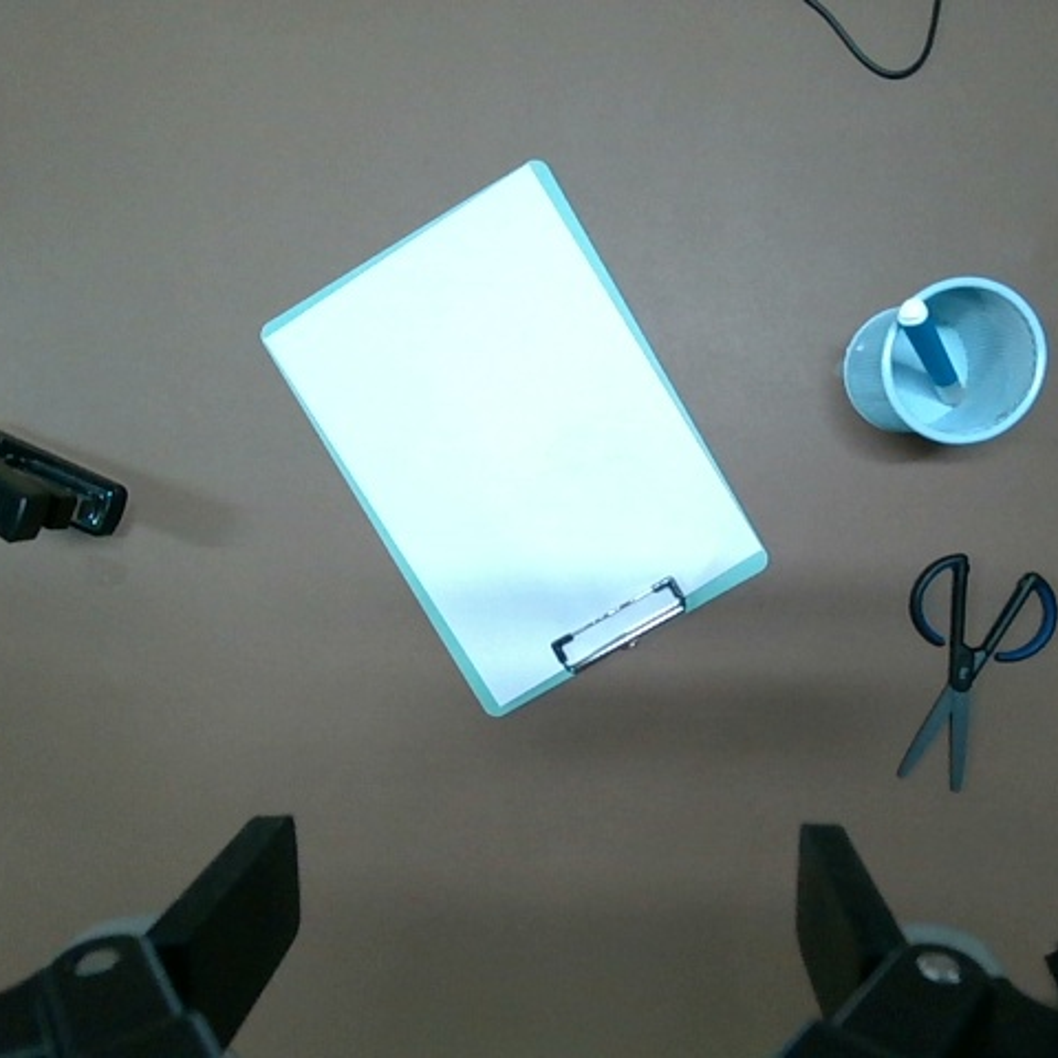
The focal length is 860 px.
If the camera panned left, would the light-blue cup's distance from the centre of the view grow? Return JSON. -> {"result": "yes"}
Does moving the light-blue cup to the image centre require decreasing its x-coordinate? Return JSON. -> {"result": "yes"}
